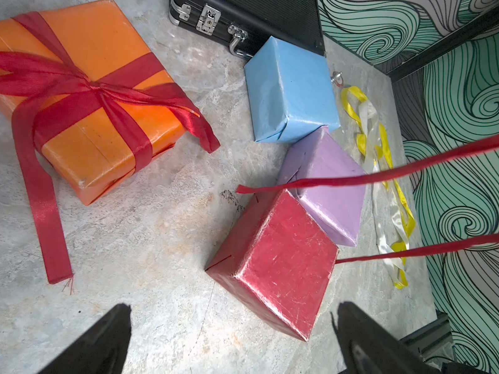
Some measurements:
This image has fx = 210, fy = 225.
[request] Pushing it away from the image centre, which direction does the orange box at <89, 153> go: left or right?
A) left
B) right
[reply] A
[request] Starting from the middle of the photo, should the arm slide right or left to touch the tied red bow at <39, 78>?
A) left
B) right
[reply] A
